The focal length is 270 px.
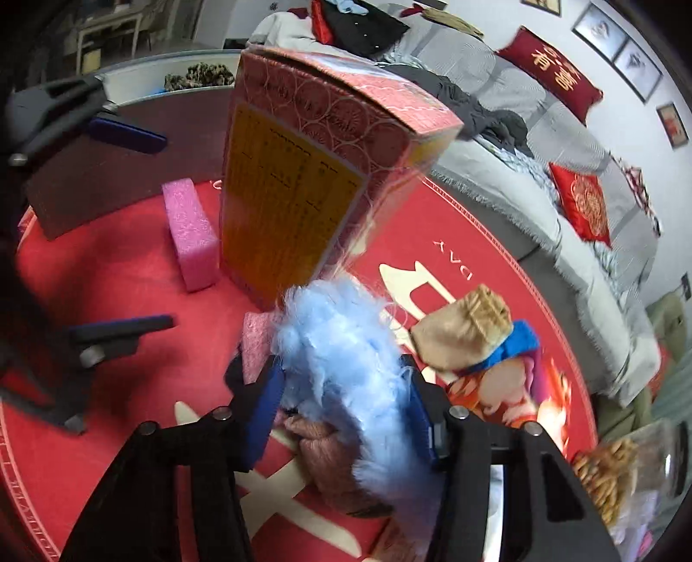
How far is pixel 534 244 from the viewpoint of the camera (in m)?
0.786

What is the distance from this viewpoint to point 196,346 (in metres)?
0.147

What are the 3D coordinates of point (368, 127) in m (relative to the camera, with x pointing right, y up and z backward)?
(0.008, 0.046, -0.062)

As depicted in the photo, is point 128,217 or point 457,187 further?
point 457,187

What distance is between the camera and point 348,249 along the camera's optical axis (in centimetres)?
10.1

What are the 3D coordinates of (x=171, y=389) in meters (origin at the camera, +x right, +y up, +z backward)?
(-0.099, -0.056, -0.128)

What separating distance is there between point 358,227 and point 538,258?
1049mm

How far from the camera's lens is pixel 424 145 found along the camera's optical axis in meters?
0.068

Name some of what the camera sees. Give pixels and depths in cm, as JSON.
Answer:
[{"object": "printed fabric", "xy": [510, 389], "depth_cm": 12.4}, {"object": "tall patterned box", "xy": [303, 173], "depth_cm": 8.4}, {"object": "beige pouch", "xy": [459, 333], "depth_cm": 18.8}]

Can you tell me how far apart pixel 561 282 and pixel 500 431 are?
42.16 inches

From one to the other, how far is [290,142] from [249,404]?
0.291 feet

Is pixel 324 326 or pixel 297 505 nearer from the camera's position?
pixel 324 326

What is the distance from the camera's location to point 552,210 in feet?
2.521

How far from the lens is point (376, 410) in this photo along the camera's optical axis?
83 millimetres

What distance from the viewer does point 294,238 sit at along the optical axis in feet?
0.355

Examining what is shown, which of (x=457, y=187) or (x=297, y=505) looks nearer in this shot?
(x=297, y=505)

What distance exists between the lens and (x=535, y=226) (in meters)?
0.745

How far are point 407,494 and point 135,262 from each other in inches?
8.43
